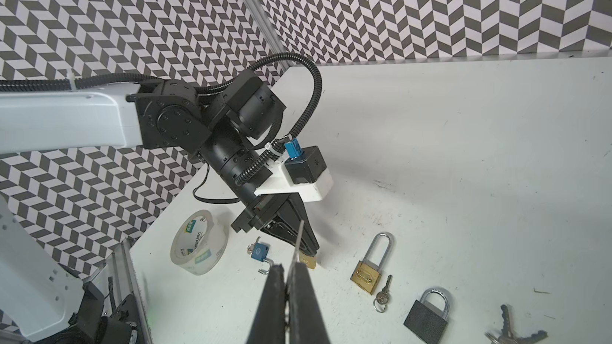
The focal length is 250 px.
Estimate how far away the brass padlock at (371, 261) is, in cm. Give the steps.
Physical size ≈ 7.5 cm
Edge pixels: (361, 287), (384, 232)
Size in the image = √((384 - 361)² + (287 - 232)²) = 60 px
Distance from the camera = focal length × physical size / size in the image = 250 × 7.5 / 60 = 31.2 cm
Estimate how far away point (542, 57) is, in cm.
40.4
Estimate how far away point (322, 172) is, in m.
0.261
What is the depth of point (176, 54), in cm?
70.0
